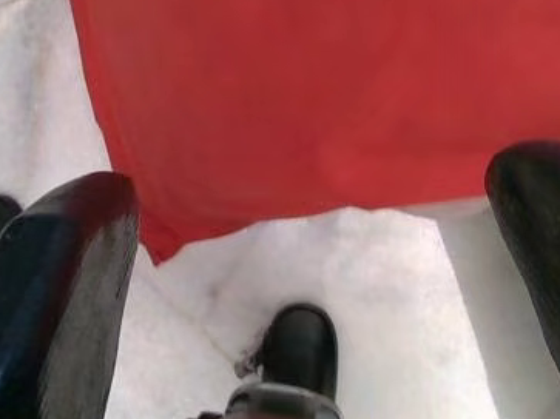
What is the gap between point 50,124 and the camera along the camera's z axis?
24.91 inches

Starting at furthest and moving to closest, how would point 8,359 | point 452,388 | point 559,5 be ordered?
point 452,388 > point 559,5 > point 8,359

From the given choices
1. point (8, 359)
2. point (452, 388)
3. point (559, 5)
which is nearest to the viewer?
point (8, 359)

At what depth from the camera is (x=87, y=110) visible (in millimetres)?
629

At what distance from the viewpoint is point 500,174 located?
0.101 metres

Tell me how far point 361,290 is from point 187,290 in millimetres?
175

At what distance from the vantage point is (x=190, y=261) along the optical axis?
2.085 feet

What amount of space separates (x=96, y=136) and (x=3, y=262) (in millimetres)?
596

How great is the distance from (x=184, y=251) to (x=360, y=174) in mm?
381

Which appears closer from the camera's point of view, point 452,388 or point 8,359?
point 8,359

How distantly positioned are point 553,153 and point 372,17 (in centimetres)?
16.5

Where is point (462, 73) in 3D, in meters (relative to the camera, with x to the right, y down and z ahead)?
(0.065, -0.049, 0.225)

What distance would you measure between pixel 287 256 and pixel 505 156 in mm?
534

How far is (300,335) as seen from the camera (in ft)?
2.007

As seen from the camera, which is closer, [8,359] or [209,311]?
[8,359]

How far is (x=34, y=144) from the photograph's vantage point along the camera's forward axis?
635 millimetres

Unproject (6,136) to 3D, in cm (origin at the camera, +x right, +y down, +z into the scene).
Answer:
(-29.4, -7.8, 63.6)

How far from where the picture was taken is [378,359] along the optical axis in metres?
0.633

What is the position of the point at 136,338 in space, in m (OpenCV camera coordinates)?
(-0.150, 0.133, 0.644)

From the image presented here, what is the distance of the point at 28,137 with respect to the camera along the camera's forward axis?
63.5 centimetres

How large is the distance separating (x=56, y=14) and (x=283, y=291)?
1.237 feet

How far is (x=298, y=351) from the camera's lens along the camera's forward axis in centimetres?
60.6
